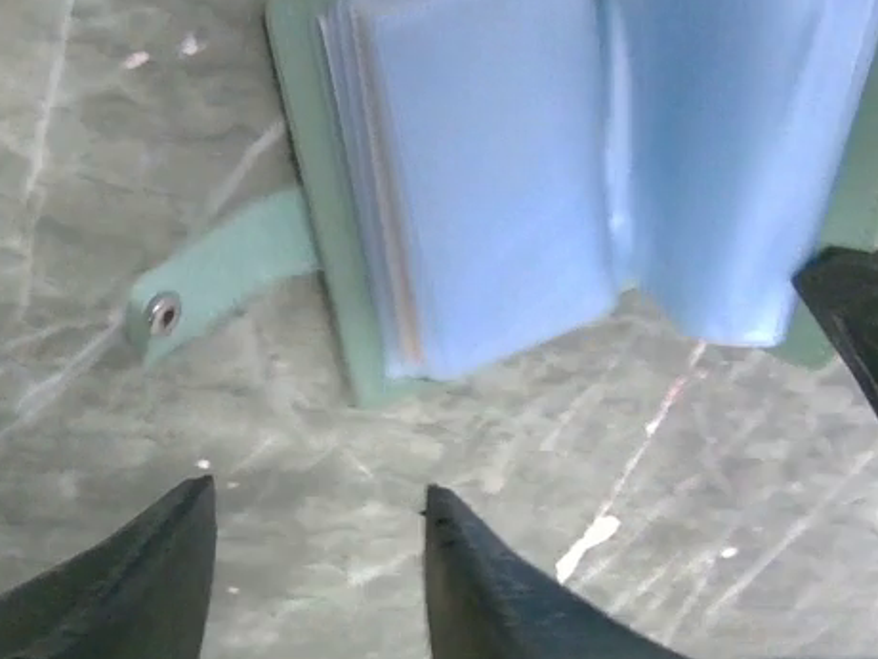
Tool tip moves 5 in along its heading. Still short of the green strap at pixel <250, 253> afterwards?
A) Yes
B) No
B
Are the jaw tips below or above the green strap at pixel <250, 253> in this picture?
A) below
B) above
A
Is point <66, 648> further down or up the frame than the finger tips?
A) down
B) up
A
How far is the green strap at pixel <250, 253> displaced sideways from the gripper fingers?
1.9 cm to the left
